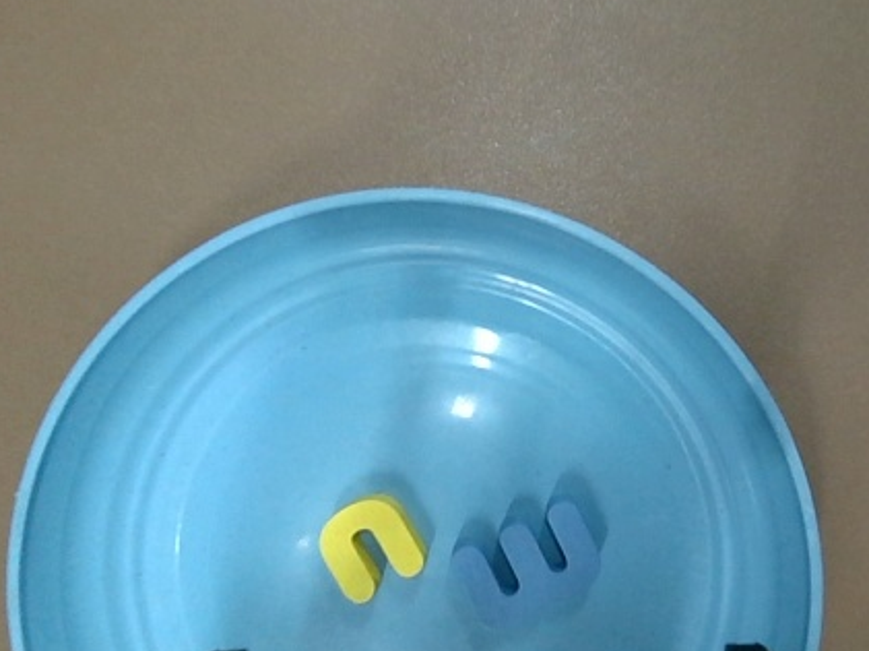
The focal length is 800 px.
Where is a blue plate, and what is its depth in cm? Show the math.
Pixel: (459, 354)
Edges: (13, 524), (814, 524)
Apparent span = 814 − 13 = 801 px
True span ≈ 19.2 cm
Distance from the camera = focal length × true span / apparent span = 800 × 19.2 / 801 = 19.2 cm
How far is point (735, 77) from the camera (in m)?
0.210
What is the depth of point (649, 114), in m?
0.211
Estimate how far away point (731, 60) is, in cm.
21.0
